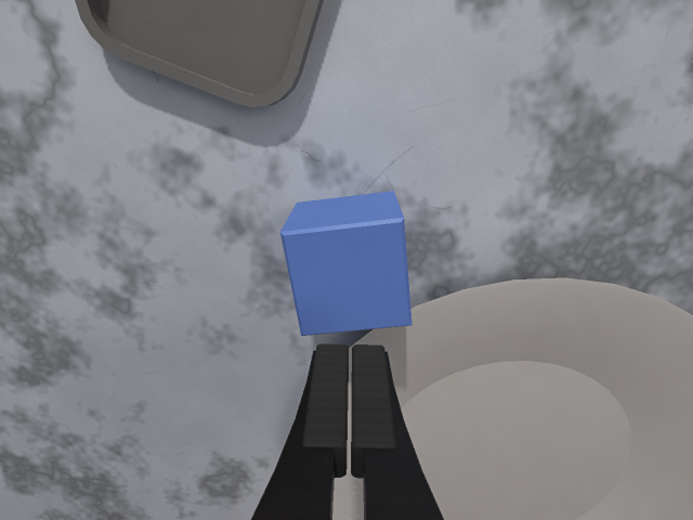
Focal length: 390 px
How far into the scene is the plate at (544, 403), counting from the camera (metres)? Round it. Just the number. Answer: 0.22
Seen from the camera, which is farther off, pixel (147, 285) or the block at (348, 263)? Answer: pixel (147, 285)
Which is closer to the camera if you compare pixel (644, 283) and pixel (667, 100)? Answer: pixel (667, 100)
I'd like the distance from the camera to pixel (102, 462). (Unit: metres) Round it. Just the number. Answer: 0.25
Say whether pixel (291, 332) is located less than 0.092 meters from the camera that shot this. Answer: no
